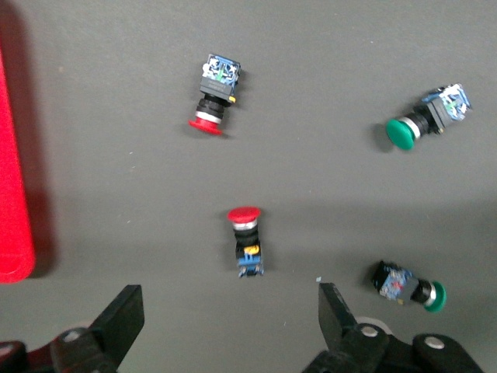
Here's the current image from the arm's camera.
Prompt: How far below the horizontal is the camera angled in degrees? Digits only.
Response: 77

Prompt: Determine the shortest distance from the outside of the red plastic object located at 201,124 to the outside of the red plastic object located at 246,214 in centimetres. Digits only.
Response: 9.0

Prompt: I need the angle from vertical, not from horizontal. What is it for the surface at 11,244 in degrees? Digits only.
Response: 87

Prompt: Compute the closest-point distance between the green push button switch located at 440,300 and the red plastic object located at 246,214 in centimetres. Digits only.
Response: 23.8

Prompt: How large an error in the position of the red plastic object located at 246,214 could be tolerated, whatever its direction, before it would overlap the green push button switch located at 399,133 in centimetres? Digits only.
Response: 16.9

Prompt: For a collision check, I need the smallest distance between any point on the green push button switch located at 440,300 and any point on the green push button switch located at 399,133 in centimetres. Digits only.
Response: 17.7

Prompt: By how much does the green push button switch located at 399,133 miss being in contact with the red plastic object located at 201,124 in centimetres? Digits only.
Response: 18.3

